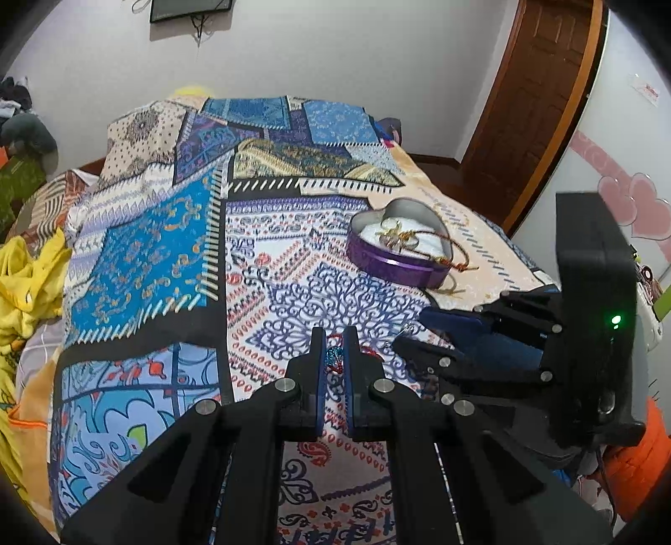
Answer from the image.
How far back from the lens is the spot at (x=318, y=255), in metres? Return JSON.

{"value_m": 0.240}

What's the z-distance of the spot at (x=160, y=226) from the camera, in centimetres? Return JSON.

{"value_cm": 21.3}

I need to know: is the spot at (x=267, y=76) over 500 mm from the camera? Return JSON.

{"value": true}

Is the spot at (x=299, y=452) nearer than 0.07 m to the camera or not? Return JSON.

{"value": false}

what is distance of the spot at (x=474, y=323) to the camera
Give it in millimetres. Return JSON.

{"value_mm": 157}

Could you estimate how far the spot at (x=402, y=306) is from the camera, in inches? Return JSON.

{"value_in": 8.1}

